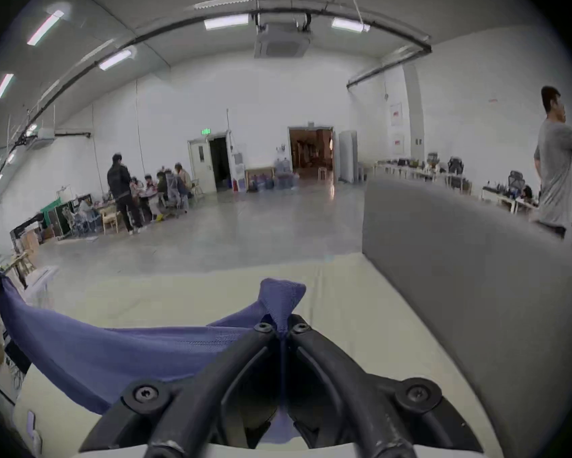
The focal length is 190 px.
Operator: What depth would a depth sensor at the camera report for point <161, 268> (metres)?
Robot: 2.08 metres
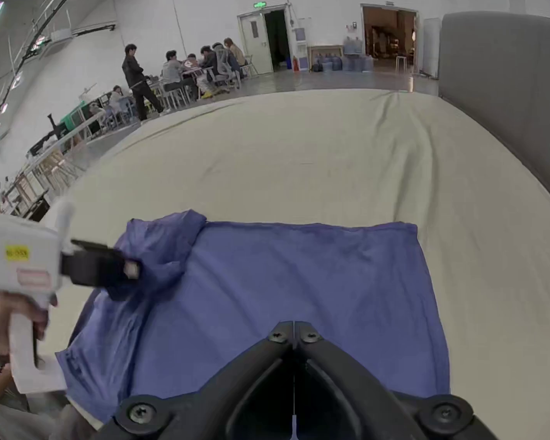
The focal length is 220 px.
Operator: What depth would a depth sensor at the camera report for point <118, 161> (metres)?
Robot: 0.84 metres
